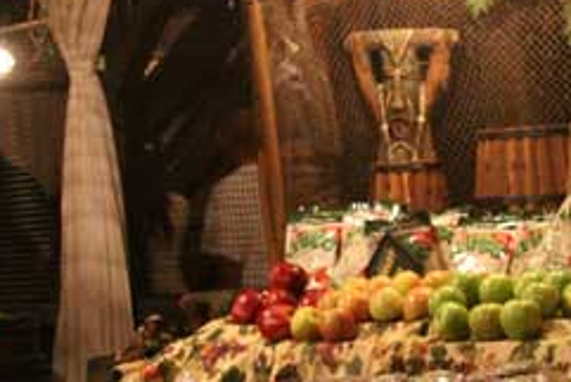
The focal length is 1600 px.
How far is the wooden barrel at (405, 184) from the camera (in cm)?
734.8
